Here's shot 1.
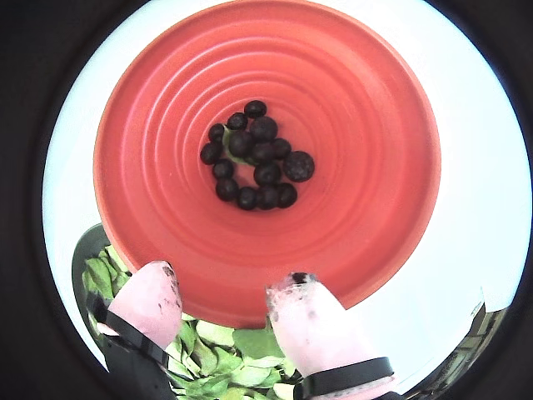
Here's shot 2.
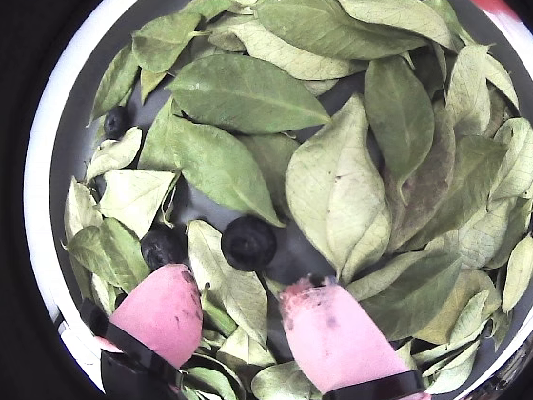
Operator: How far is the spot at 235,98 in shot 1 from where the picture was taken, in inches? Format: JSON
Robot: {"estimate_in": 7.3}
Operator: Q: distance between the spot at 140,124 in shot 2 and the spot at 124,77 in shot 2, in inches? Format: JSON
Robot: {"estimate_in": 0.7}
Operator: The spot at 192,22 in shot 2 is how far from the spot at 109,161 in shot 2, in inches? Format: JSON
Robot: {"estimate_in": 2.3}
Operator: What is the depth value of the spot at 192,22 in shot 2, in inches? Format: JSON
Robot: {"estimate_in": 4.7}
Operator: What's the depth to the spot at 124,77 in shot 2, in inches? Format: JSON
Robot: {"estimate_in": 4.8}
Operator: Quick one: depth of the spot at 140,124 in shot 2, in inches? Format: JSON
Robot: {"estimate_in": 5.0}
